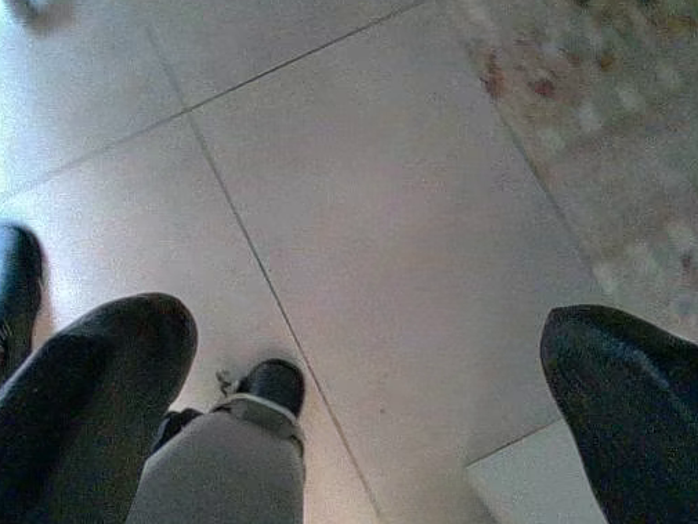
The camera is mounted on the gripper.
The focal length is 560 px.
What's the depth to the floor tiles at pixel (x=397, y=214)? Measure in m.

0.599

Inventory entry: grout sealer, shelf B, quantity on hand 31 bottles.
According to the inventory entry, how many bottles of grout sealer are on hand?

31 bottles

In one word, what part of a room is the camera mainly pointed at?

Floor

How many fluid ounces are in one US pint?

16 fluid ounces

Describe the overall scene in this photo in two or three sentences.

The camera looks down at a pale floor with thin dark seams, with a faded, patterned area at the upper right. Dark rounded gripper fingers reach in from the lower left and lower right. Near the bottom, a grey trouser leg with a drawstring at its cuff ends in a dark shoe.

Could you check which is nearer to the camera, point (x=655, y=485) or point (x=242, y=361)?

point (x=655, y=485)

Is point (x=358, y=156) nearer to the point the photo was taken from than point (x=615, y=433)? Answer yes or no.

No.

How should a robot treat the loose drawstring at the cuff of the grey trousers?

It should keep its fingers clear of the cord so that it doesn't snag or tug on the person's leg.

